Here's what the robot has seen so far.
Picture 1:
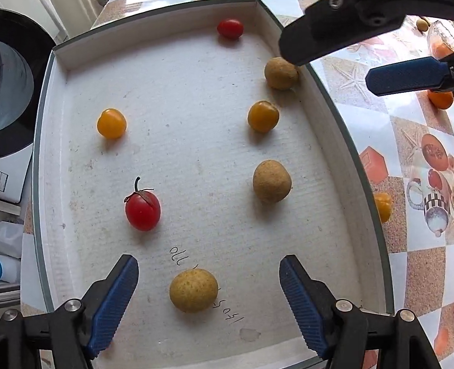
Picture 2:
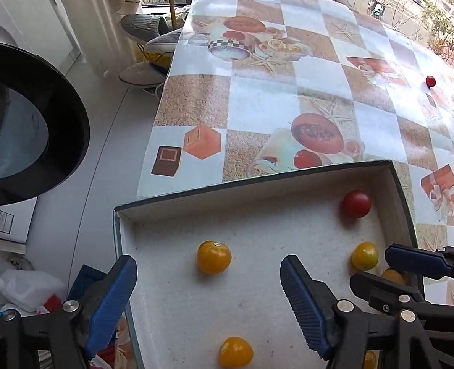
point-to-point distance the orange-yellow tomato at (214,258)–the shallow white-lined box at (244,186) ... 49 millimetres
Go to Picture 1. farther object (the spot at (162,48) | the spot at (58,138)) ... the spot at (162,48)
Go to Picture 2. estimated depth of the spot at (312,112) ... 208 millimetres
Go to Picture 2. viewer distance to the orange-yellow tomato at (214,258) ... 143 millimetres
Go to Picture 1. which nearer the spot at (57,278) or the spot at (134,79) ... the spot at (57,278)
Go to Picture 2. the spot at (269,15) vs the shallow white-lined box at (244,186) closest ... the shallow white-lined box at (244,186)
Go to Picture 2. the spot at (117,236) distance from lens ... 125 millimetres
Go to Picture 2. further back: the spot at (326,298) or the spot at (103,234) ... the spot at (103,234)
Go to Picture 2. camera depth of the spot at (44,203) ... 682 millimetres
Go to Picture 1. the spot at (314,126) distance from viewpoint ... 166 millimetres
